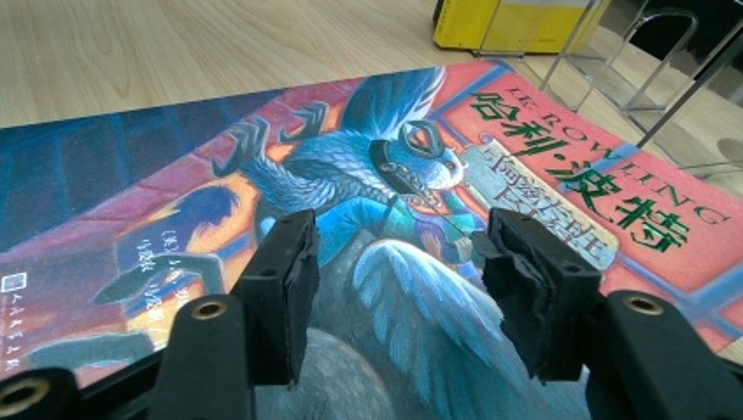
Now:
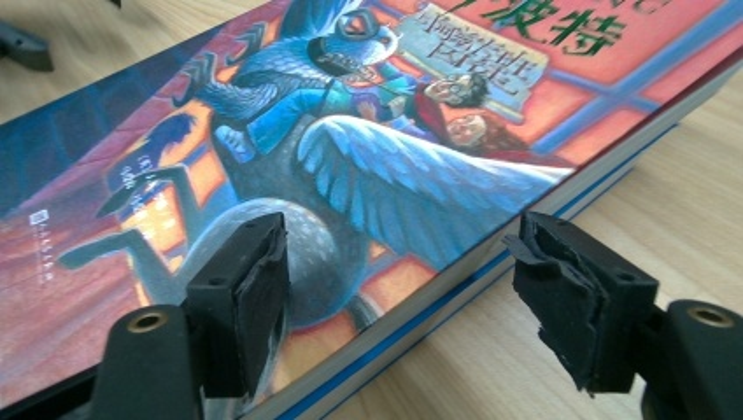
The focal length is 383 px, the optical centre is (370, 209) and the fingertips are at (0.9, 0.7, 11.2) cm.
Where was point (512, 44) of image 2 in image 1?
[579, 213]
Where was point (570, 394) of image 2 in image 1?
out of view
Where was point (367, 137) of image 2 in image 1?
[431, 278]
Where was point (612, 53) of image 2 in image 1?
[681, 256]
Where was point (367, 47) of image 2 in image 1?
[432, 167]
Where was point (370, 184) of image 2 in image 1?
[436, 341]
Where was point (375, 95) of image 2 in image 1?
[440, 228]
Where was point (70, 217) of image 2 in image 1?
[58, 294]
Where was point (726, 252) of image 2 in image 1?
out of view
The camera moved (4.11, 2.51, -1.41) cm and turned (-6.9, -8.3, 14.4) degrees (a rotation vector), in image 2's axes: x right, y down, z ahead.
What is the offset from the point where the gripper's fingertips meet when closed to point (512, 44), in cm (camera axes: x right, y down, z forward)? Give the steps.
In image 1: (579, 213)
Lens distortion: small
Corrected for the turn = (579, 213) rotated by (6.9, 8.3, -14.4) degrees = (649, 99)
Parallax in x = 649 − 512 = 137 px
Pixels from centre = 649 − 370 = 279 px
Depth = (focal length × move right − pixels from centre × move ahead) ÷ parallax = (383 × 4.11 − 279 × (-1.41)) ÷ 137 = (1574.13 − (-393.39)) ÷ 137 = 1967.52 ÷ 137 = 14.4 cm
Right of the camera = (x − centre x) × depth ÷ focal length = (512 − 370) × 14.4 ÷ 383 = 5.3 cm
Down from the camera = (y − centre y) × depth ÷ focal length = (44 − 209) × 14.4 ÷ 383 = -6.2 cm
Offset = (right, down, depth) − fingertips = (5.3, -6.2, 14.4) − (0.9, 0.7, 11.2) = (4.4, -6.9, 3.2) cm
Between the fingers? no
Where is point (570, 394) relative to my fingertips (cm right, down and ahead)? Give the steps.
In image 1: out of view, so can't triangulate
Estimated depth ≈ 12.8 cm
Right of the camera ≈ 6.8 cm
Down from the camera ≈ 6.3 cm
Offset = (right, down, depth) − fingertips = (6.8, 6.3, 12.8) − (0.9, 0.7, 11.2) = (5.9, 5.6, 1.6) cm
Between the fingers? no
